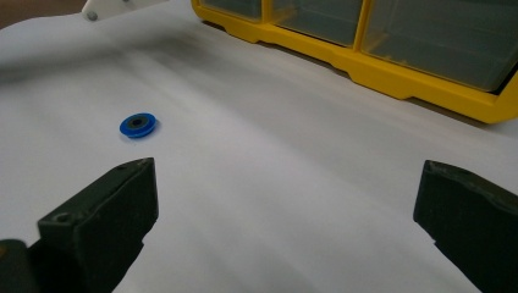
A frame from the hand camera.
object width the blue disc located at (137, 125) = 2.9 cm.
